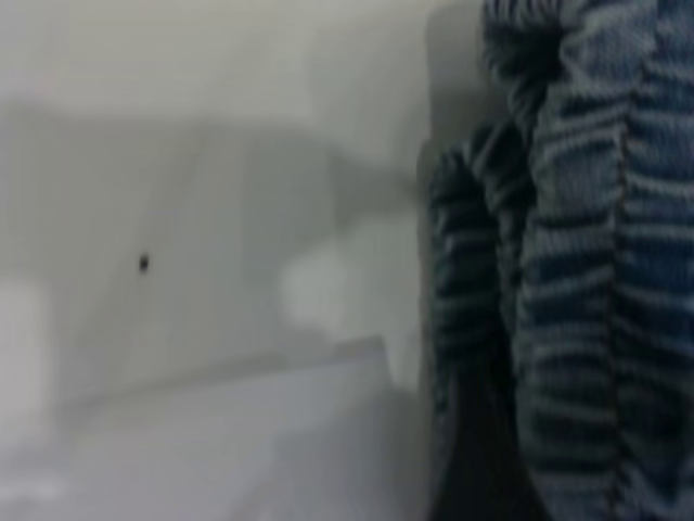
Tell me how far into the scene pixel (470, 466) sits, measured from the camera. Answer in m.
0.093m, roughly.
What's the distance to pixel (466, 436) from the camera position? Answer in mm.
The camera is 101mm from pixel (466, 436).
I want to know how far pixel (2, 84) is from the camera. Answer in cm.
Close to 14.1cm.
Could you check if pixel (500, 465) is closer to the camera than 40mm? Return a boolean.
false
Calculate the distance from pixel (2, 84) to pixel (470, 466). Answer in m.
I get 0.122m.
